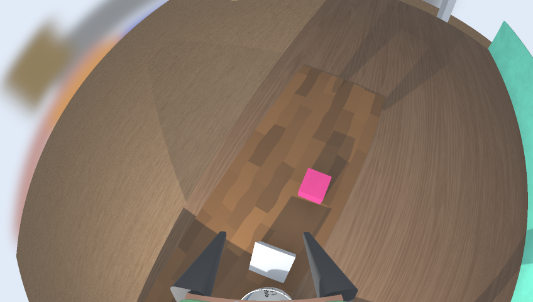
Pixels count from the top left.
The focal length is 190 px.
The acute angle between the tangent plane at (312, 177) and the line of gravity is 90°.
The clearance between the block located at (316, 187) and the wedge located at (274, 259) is 8.5 cm.
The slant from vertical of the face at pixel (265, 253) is 51°.
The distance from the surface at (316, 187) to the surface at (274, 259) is 11.6 cm.
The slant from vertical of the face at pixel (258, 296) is 90°.
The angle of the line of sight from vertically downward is 26°.
